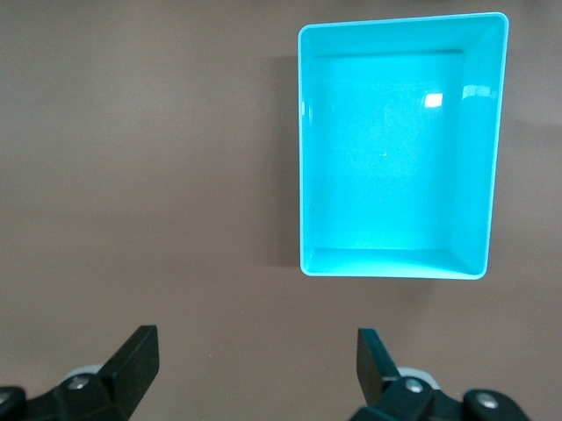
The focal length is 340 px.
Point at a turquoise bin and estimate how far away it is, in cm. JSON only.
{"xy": [400, 94], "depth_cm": 50.2}
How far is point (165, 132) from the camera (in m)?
0.559
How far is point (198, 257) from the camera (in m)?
0.591
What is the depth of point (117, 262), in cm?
61.4
